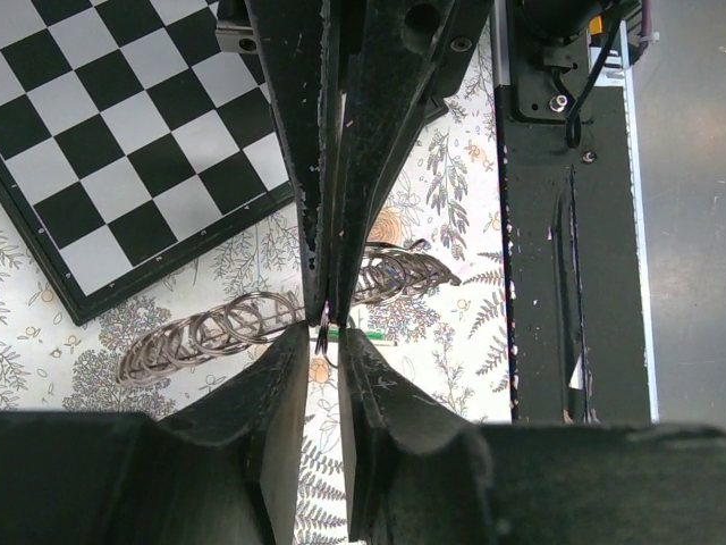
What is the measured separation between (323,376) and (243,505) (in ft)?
1.012

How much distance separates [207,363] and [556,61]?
37.9cm

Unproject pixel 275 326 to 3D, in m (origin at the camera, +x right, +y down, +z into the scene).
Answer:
(-0.065, 0.040, 0.357)

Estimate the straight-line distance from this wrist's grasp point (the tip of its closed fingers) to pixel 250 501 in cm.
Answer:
8.3

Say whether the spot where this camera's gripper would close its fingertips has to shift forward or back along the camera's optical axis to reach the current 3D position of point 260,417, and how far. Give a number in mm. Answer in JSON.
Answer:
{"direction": "back", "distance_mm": 70}

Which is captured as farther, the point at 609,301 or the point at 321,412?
the point at 609,301

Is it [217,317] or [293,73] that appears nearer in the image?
[293,73]

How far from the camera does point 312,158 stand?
113 millimetres

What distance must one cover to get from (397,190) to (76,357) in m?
0.270

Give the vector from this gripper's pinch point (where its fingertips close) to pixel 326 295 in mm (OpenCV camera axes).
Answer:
(3, -14, -15)

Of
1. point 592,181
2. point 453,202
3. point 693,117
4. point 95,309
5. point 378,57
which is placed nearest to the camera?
point 378,57

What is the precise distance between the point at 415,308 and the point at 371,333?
0.041 m

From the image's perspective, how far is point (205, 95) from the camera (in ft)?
1.142

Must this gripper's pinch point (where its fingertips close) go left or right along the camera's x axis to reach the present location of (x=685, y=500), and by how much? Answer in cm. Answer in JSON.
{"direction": "right", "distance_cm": 3.4}

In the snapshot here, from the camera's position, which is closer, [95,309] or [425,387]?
[95,309]

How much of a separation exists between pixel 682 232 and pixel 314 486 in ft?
1.264

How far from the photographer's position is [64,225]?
1.037 feet

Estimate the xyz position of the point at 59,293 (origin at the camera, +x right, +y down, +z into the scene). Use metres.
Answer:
(-0.203, 0.014, 0.309)

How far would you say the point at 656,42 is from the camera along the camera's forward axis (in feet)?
1.544

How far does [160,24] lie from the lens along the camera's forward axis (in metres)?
0.346

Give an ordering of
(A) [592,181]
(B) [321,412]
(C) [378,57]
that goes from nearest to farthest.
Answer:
(C) [378,57], (B) [321,412], (A) [592,181]

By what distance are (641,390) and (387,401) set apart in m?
0.413

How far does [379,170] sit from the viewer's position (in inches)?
4.55

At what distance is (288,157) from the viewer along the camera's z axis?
0.113 m

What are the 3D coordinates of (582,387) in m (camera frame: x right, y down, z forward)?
(0.179, 0.095, 0.412)

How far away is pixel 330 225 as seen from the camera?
123 mm

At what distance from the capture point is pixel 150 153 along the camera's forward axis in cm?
33.4
